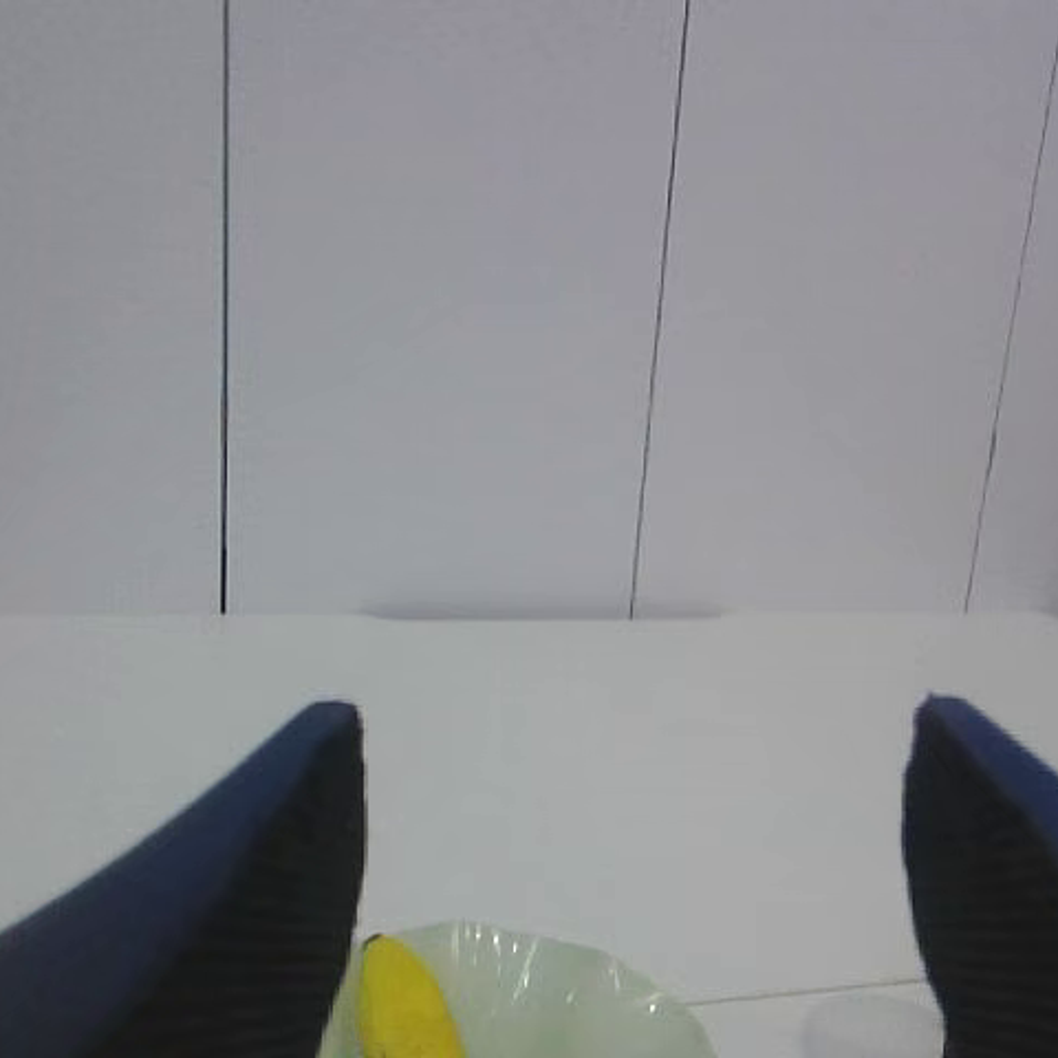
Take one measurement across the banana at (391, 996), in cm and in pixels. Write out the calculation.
Real span: about 3.5 cm
Edges: (358, 996), (444, 996)
Apparent span = 444 - 358 = 86 px
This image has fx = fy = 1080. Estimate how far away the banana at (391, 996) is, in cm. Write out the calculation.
Distance from the camera = focal length * real span / apparent span = 1080 * 3.5 / 86 = 44.0 cm
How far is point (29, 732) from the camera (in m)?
0.771
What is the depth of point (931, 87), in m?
1.059
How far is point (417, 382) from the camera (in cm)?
101.5
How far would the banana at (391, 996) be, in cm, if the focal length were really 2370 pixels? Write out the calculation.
Distance from the camera = focal length * real span / apparent span = 2370 * 3.5 / 86 = 96.5 cm
